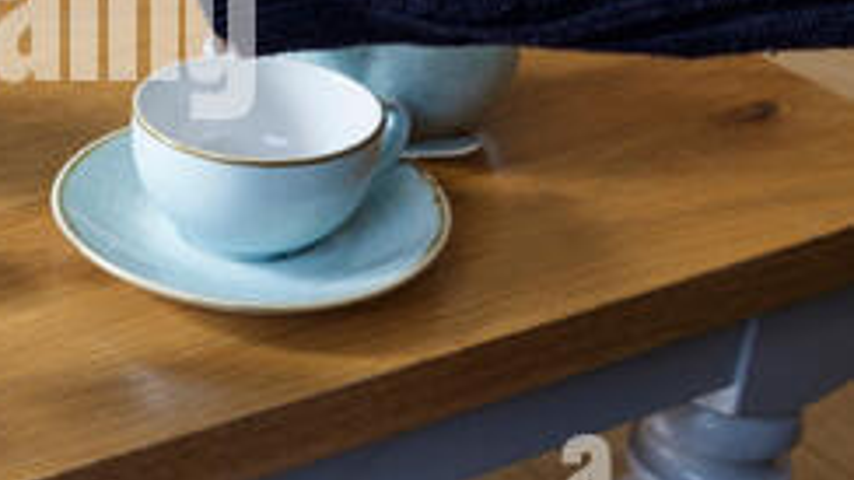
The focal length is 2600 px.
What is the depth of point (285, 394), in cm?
96.7
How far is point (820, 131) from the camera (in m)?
1.17
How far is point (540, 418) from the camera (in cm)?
104.8
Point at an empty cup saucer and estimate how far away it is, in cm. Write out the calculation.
Pixel: (246, 285)
Opposite edges: (57, 222), (432, 257)
Span in pixels = sqrt((432 - 57)^2 + (257 - 222)^2) = 377 px
Actual span: about 15.1 cm
Depth = focal length * actual span / span in pixels = 2600 * 15.1 / 377 = 104.1 cm
